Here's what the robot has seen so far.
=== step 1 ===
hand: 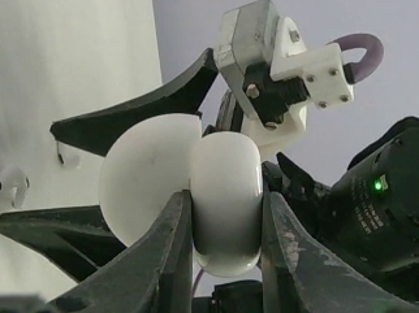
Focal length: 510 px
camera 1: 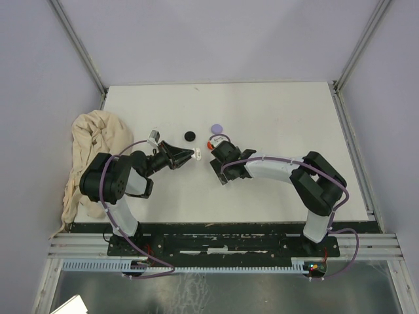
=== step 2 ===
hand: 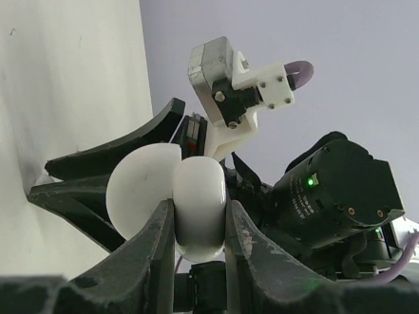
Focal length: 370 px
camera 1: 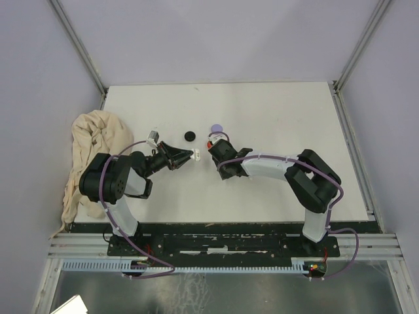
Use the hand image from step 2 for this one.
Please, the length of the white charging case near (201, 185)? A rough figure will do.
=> I make the white charging case near (201, 185) about 39 millimetres.
